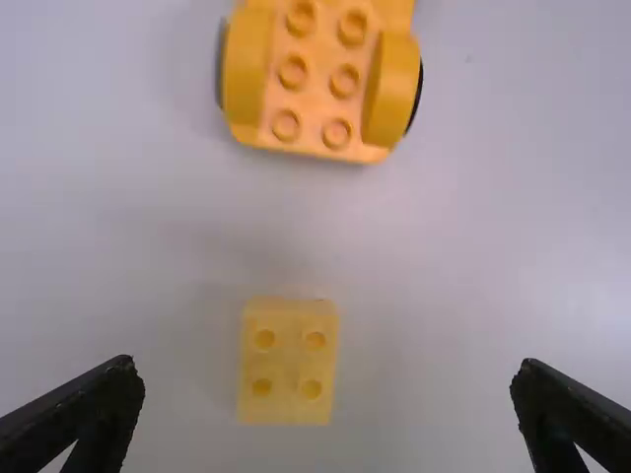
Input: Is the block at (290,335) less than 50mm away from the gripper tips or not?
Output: Yes
